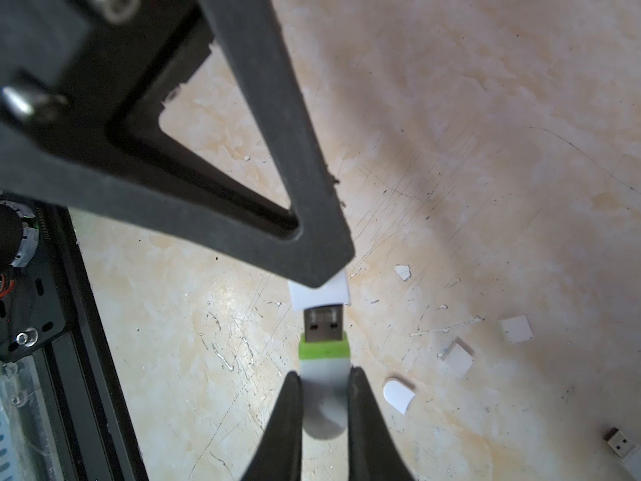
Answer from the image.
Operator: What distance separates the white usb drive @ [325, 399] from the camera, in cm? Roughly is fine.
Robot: 9 cm from the camera.
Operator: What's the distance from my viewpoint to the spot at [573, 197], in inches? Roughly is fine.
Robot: Approximately 9 in.
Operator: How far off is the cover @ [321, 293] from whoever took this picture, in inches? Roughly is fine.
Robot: That's 3 in.
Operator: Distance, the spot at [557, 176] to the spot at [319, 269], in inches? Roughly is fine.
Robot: Somewhere around 10 in.
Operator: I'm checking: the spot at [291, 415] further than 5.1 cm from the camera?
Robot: yep
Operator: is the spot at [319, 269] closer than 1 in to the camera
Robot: nope
